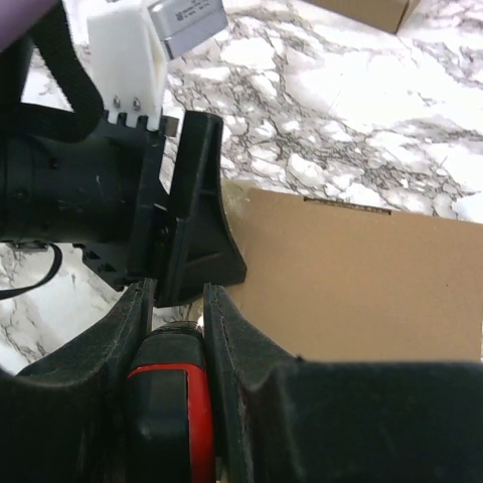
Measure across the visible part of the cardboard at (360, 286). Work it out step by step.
True size ≈ 14.7 cm
Endpoints: (249, 269), (482, 305)
Size in pixels = √((482 - 249)² + (305 - 269)²) = 236 px
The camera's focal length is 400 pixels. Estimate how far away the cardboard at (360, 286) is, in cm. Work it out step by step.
Distance from the camera = focal length · true size / size in pixels = 400 · 14.7 / 236 = 24.9 cm
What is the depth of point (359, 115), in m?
0.36
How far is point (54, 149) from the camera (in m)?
0.17
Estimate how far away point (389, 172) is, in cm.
34.2
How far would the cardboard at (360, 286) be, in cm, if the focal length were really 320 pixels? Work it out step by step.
Distance from the camera = focal length · true size / size in pixels = 320 · 14.7 / 236 = 19.9 cm
